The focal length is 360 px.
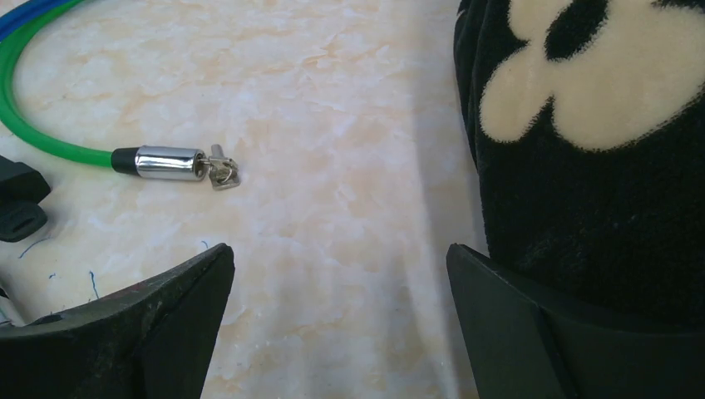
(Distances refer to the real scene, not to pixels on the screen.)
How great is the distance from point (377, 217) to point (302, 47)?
18.6 cm

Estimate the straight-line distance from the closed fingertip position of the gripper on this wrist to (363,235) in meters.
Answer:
0.08

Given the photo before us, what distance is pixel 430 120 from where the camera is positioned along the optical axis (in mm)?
279

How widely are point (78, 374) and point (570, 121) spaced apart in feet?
0.48

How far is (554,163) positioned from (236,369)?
0.18 m

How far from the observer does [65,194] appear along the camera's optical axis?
24.3cm

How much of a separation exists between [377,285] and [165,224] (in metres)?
0.14

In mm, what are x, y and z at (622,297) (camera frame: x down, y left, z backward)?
(26, -75, -99)

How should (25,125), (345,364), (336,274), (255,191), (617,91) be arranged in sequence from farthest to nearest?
(25,125)
(255,191)
(336,274)
(345,364)
(617,91)

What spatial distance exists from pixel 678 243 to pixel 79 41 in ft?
1.45

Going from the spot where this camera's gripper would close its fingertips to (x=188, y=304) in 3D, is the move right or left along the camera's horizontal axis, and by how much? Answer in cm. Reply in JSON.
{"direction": "left", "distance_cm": 4.5}

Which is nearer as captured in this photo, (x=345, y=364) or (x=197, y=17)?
(x=345, y=364)

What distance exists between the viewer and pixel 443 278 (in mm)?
214

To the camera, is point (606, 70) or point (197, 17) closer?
point (606, 70)

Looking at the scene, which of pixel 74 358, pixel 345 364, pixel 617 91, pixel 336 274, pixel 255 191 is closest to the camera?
pixel 74 358

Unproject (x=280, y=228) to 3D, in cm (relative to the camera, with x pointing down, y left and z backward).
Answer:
(1.7, 4.6, -23.1)

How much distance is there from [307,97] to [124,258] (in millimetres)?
174

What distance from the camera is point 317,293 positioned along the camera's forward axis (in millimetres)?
209

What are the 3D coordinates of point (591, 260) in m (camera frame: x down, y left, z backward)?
(0.018, -0.073, -0.108)

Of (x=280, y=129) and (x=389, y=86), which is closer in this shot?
(x=280, y=129)

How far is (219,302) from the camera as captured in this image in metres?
0.13

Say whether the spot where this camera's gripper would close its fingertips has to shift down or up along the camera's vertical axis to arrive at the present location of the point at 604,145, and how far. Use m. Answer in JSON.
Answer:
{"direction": "up", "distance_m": 0.037}

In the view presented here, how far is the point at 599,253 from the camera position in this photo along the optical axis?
0.11 metres

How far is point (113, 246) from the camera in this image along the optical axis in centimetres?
22.3

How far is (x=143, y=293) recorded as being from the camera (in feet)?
0.30

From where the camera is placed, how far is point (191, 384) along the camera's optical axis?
0.355 ft

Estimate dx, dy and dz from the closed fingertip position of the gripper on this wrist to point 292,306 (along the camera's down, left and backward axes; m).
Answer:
(0.039, 0.031, -0.056)
